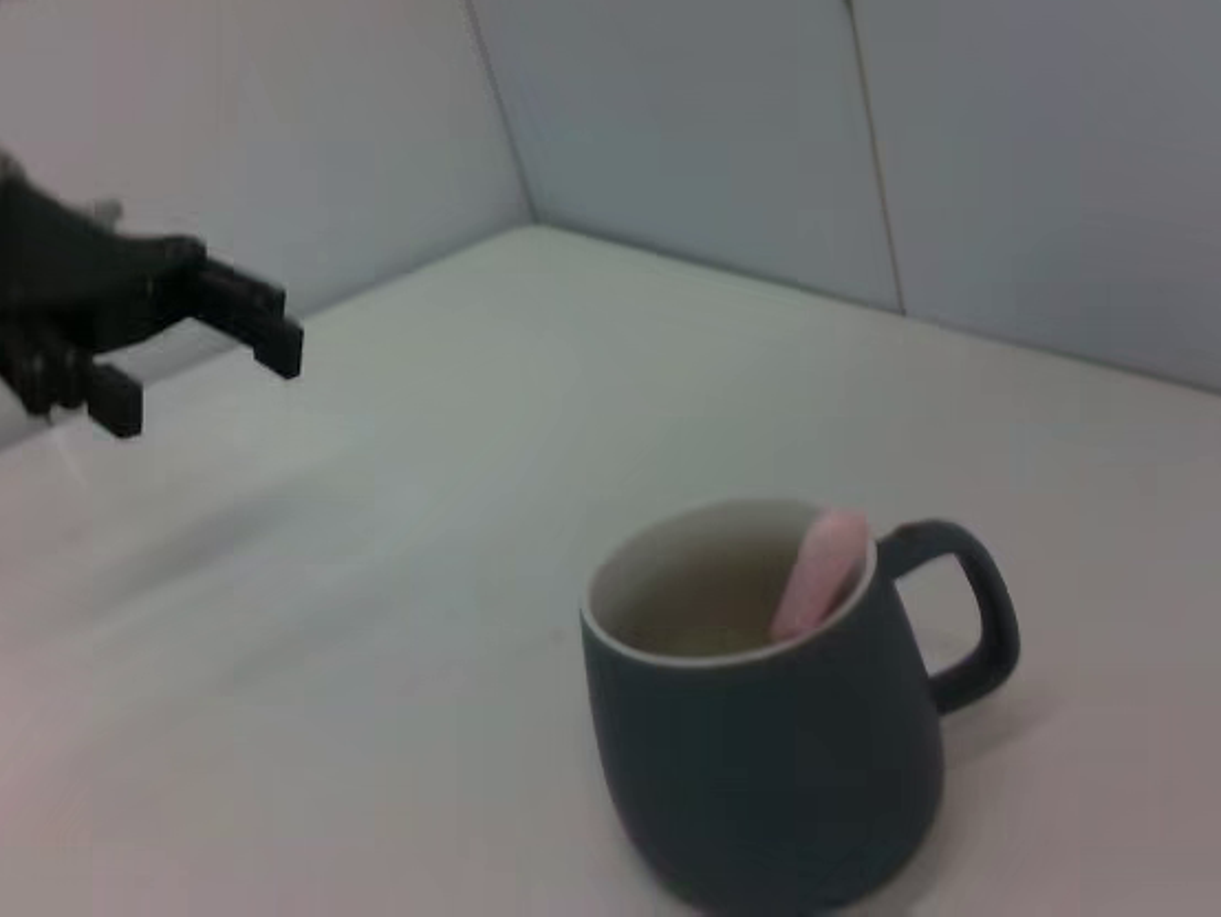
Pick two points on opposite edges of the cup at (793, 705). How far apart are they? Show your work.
Physical span ≈ 12.0 cm
Endpoints: (595, 727), (1002, 682)
Span in pixels = √((1002 − 595)² + (727 − 682)²) = 409 px
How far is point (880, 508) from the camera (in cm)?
52.2
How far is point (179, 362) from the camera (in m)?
0.92
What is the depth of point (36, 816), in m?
0.49
